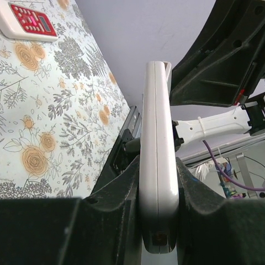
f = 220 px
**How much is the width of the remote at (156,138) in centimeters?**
1.6 cm

